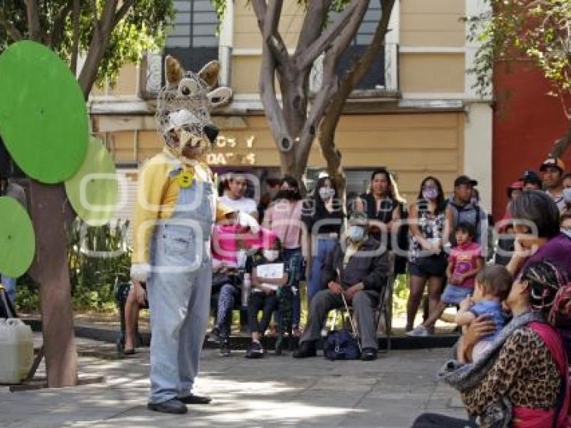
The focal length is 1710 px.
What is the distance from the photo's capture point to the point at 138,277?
11.9m

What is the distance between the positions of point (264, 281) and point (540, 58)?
13.2 m

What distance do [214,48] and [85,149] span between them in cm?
2374

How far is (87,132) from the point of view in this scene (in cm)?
1328

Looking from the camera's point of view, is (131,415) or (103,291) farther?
(103,291)

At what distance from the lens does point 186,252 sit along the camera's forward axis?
11885 mm

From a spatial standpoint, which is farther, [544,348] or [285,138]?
[285,138]

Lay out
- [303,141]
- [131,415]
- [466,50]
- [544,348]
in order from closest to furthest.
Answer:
[544,348] < [131,415] < [303,141] < [466,50]

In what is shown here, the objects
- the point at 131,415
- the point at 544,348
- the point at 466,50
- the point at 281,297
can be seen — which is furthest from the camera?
the point at 466,50

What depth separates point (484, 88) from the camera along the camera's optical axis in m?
34.3

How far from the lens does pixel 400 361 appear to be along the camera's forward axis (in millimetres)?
16432

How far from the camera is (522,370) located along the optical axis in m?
7.44

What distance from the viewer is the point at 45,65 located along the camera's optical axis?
510 inches

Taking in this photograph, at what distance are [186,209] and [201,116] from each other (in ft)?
2.69

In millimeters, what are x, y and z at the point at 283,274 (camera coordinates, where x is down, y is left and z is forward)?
(609, 23, 17313)

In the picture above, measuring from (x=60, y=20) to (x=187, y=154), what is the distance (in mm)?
13277

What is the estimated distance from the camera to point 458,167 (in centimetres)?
3551

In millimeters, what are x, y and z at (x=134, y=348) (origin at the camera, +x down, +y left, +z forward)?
(1349, 1520, 17167)

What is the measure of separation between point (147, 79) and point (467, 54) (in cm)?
692

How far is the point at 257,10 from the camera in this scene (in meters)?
22.2

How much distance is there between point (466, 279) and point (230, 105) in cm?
1932

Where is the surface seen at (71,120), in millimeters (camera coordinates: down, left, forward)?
(-717, 1644, 13126)

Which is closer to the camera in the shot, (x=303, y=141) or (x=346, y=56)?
(x=303, y=141)
